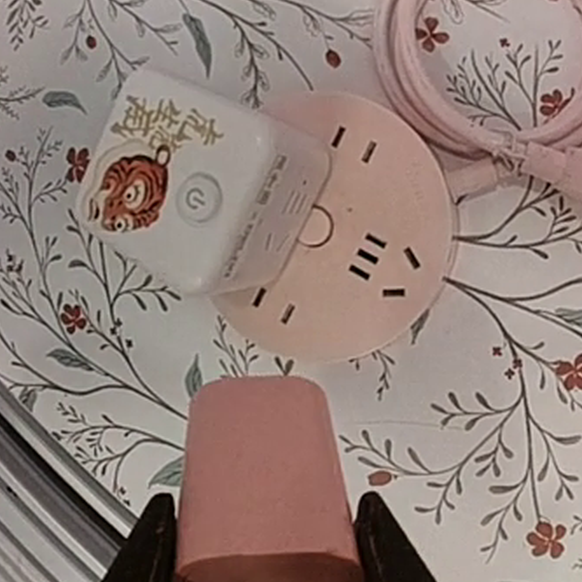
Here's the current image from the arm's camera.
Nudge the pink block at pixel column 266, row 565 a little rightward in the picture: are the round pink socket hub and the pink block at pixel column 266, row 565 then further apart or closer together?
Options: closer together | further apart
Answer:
closer together
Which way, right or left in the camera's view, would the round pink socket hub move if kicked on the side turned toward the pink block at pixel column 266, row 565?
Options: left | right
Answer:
right
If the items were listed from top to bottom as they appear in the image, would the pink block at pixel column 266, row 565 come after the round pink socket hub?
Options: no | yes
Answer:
yes
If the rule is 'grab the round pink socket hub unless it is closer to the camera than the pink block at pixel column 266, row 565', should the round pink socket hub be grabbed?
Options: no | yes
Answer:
yes
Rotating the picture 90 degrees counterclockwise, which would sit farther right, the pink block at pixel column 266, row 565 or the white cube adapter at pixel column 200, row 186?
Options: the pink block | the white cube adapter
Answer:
the pink block
